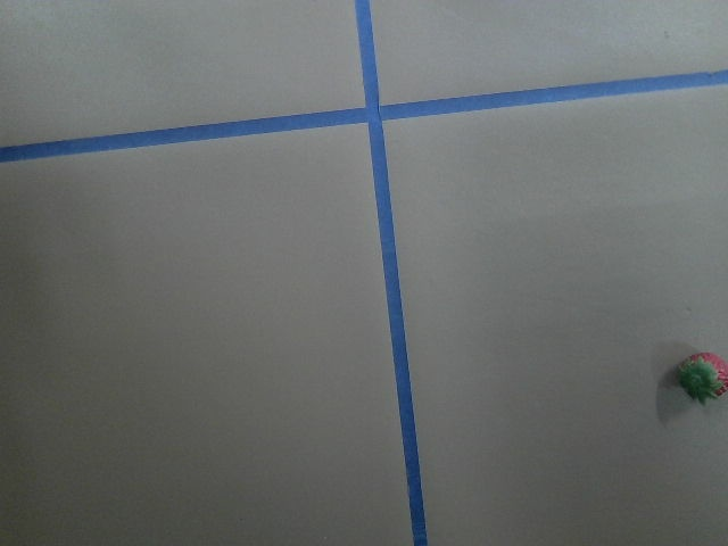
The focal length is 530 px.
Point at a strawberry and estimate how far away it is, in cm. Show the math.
Position in the image: (703, 370)
Endpoints: (702, 353), (702, 403)
Size in pixels = 403 - 353 = 50 px
True size: about 3.3 cm
Depth = focal length * true size / size in pixels = 530 * 3.3 / 50 = 35.0 cm
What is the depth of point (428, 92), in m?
0.36
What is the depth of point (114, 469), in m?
0.37
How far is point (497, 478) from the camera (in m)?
0.38
